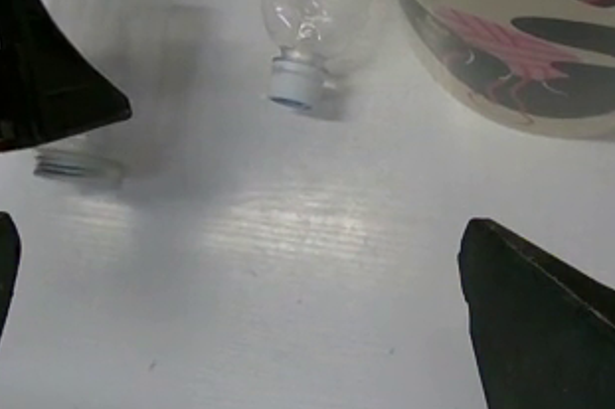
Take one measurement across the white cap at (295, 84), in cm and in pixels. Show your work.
Real span ≈ 2.9 cm
Edges: (272, 80), (323, 89)
Span in pixels = sqrt((323 - 272)^2 + (89 - 80)^2) = 52 px
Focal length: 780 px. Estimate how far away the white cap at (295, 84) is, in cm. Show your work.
Depth = focal length * real span / span in pixels = 780 * 2.9 / 52 = 43.5 cm
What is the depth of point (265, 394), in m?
0.44
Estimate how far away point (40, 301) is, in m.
0.50
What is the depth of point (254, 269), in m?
0.46
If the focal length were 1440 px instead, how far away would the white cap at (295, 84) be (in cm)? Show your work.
Depth = focal length * real span / span in pixels = 1440 * 2.9 / 52 = 80.3 cm
